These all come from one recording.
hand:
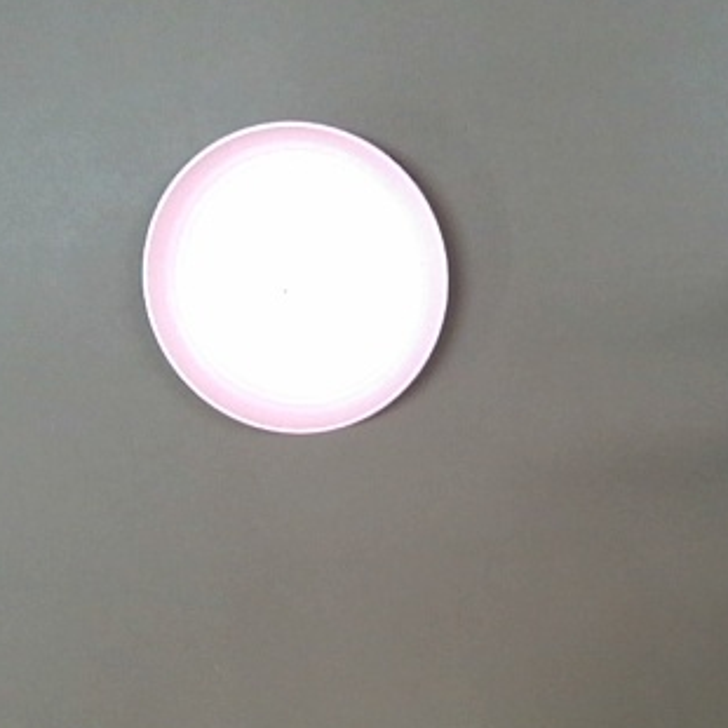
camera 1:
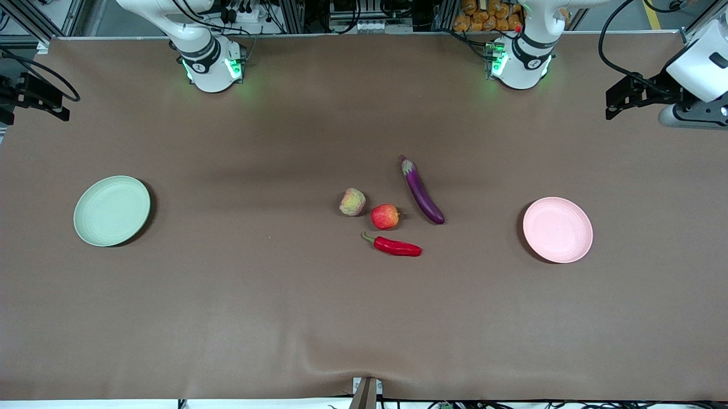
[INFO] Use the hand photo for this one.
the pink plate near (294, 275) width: 19.7 cm.
